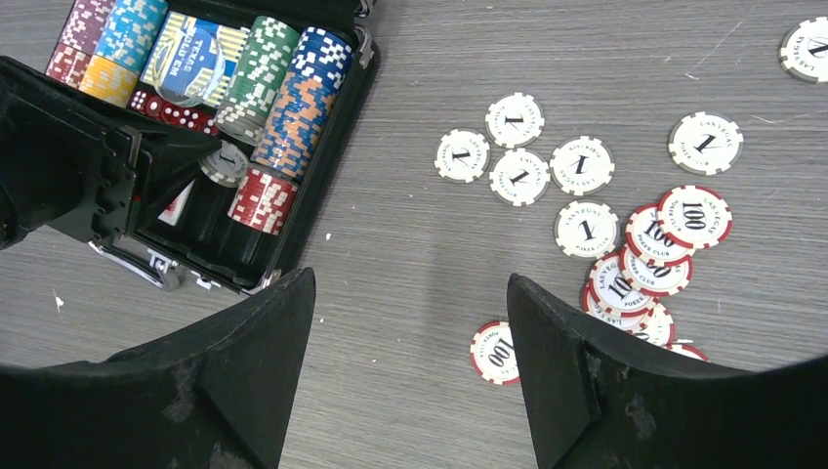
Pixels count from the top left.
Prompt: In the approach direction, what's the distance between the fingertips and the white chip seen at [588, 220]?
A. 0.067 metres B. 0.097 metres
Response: B

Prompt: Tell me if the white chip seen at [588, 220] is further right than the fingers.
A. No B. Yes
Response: B

